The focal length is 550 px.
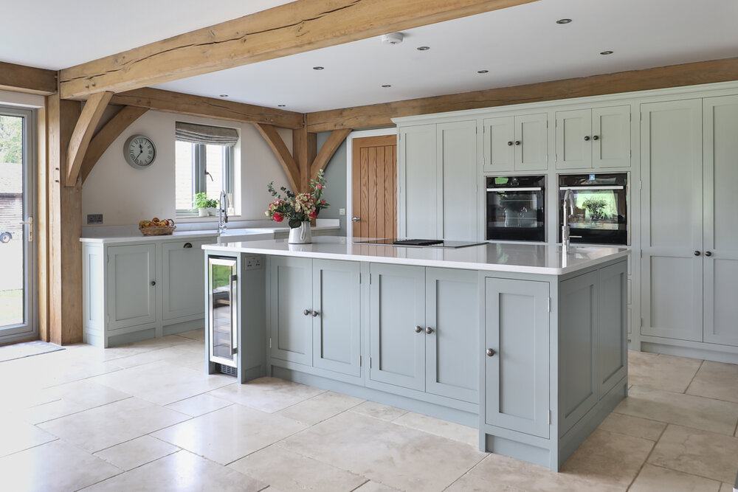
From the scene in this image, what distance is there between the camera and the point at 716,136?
4234 millimetres

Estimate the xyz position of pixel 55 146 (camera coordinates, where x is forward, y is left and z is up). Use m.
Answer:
(4.88, 2.76, 0.88)

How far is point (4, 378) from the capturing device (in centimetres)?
394

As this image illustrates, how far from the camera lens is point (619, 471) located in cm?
252

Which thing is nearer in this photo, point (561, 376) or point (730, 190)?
point (561, 376)

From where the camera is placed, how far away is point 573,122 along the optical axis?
480 cm

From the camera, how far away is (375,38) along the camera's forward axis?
13.0 ft

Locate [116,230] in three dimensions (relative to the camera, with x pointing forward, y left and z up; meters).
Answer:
(5.44, 2.49, 0.15)

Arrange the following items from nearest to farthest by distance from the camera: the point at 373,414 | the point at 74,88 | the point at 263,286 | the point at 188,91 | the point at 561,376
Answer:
1. the point at 561,376
2. the point at 373,414
3. the point at 263,286
4. the point at 74,88
5. the point at 188,91

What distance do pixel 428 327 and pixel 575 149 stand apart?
2.58 m

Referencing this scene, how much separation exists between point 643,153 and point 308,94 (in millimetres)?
3329

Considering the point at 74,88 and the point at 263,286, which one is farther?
the point at 74,88

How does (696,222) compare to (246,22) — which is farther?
(696,222)

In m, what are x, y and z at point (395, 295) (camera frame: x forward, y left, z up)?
(3.26, -0.15, -0.29)

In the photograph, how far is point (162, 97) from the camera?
5.55 meters

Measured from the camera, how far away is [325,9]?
3.04 meters

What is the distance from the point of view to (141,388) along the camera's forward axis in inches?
147

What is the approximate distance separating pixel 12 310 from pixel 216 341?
239cm

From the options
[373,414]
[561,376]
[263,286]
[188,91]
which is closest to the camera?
[561,376]

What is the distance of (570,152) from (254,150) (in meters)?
3.86

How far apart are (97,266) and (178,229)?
1.23 meters

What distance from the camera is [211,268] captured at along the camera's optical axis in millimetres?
3990

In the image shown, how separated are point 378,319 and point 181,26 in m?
2.35
